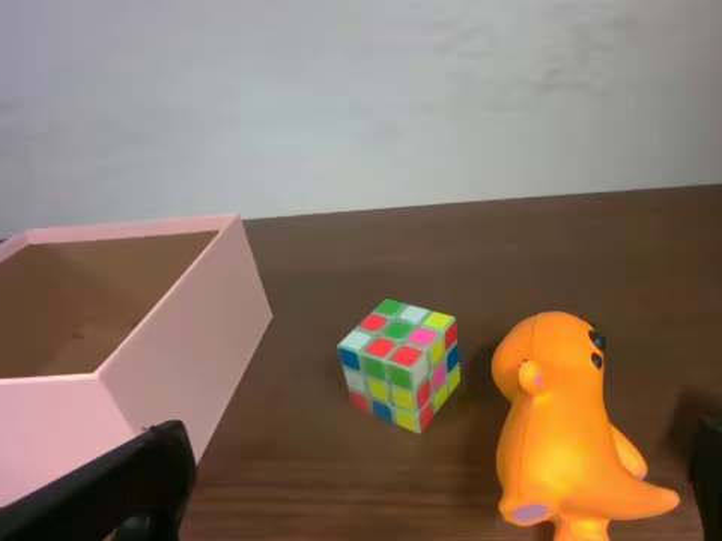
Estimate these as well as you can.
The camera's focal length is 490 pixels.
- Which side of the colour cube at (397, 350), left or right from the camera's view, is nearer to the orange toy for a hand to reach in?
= right
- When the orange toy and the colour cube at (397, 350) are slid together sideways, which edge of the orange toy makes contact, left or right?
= left
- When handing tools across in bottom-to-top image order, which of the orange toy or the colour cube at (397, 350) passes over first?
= the orange toy
